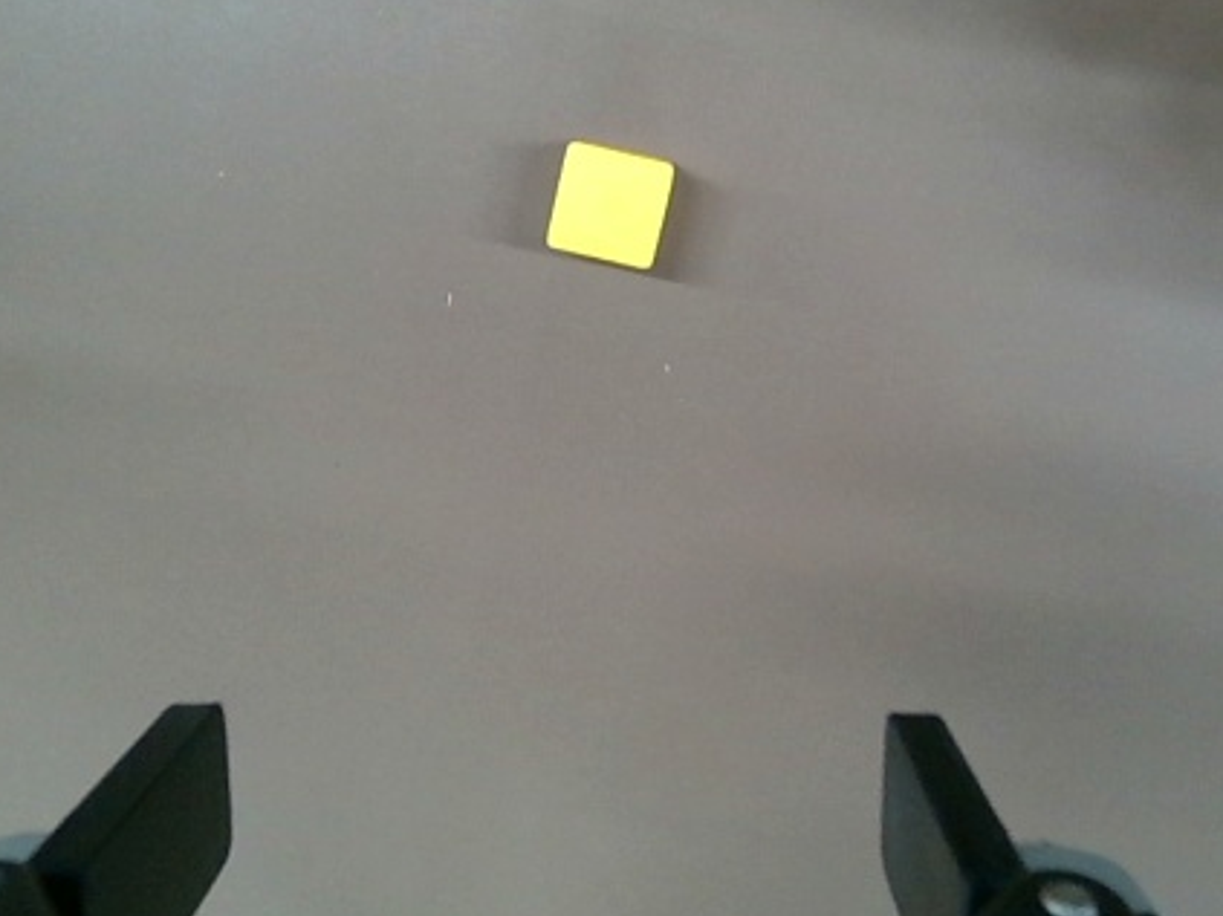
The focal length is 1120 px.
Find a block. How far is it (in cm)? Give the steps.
Pixel: (611, 192)
Edge pixels: (598, 257), (623, 150)
Apparent size = sqrt((623 - 598)^2 + (257 - 150)^2) = 110 px
Actual size ≈ 5.0 cm
Distance from the camera = focal length * actual size / apparent size = 1120 * 5.0 / 110 = 50.9 cm
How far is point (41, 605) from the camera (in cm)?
61.3
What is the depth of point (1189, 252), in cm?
55.3
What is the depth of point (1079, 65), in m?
0.54
